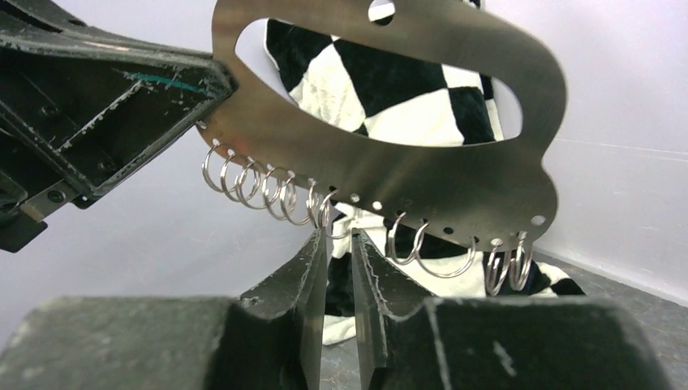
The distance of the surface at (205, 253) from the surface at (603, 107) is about 72.6 cm.
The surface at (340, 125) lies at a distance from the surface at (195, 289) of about 41.3 cm.
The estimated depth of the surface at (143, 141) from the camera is 15.6 cm.
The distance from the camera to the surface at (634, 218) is 58.3 cm.
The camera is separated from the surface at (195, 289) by 66.4 cm.
